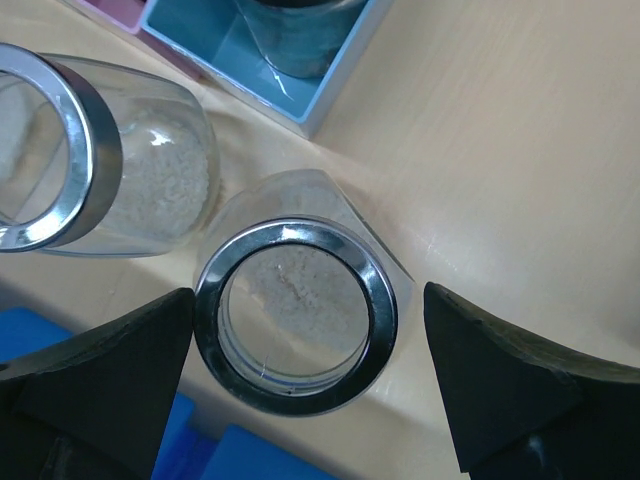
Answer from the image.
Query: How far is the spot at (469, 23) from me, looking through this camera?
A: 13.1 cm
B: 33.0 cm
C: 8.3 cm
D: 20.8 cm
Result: D
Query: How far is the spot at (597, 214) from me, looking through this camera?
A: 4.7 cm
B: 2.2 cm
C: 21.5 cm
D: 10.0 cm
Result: C
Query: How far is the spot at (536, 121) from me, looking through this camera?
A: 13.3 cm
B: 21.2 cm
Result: B
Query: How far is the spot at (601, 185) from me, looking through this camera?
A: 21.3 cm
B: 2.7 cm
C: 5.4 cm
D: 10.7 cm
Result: A
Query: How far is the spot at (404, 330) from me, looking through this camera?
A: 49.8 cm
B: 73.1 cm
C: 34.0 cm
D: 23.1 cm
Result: D
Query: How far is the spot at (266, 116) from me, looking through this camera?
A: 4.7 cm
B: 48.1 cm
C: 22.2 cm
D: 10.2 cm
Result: C
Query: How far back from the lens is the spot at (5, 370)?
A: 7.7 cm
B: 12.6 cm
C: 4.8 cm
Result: A
